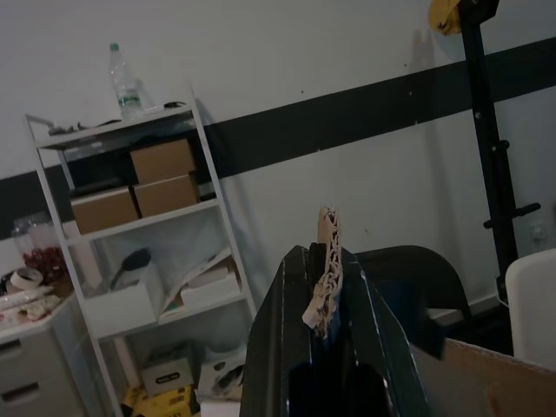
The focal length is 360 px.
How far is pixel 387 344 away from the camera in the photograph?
2.66 inches

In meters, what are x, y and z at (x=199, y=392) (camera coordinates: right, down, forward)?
(-0.299, 0.683, 1.281)

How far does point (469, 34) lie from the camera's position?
1224 mm

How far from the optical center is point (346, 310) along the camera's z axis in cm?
7.3

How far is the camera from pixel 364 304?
0.248 ft

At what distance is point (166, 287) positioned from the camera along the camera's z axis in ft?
4.836

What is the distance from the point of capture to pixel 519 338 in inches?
29.92

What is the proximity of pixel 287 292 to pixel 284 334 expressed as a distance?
0.012 metres

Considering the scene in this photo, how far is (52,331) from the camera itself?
1.046 m

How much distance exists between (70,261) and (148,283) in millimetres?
263

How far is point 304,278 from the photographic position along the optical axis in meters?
0.083

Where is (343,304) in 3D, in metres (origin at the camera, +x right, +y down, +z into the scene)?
(0.013, 0.021, 0.076)

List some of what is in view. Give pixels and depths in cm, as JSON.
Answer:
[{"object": "cardboard scrap", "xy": [324, 281], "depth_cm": 7.8}]

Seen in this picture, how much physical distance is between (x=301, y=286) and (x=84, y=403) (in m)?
1.348
